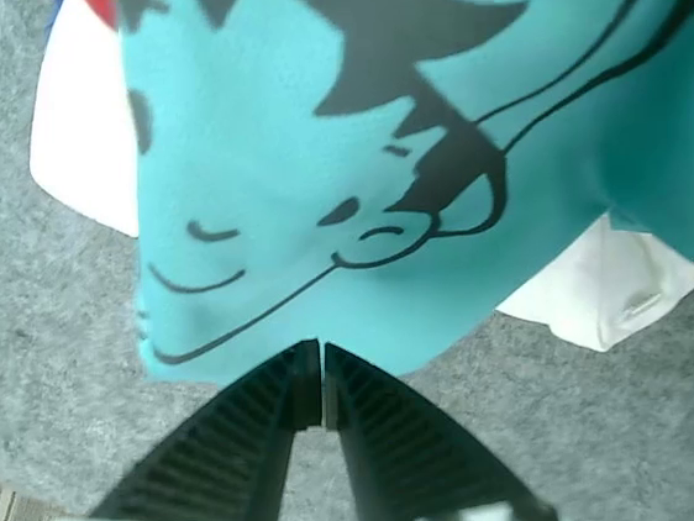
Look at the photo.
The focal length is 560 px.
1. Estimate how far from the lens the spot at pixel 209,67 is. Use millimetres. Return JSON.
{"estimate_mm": 84}
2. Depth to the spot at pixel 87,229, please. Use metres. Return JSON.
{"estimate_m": 0.23}
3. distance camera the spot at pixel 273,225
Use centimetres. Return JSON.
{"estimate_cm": 11}
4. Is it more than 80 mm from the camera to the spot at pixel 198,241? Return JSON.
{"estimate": true}
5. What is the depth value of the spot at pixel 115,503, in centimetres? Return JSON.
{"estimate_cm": 8}
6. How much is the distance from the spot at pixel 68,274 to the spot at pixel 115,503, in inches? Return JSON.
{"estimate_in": 7}
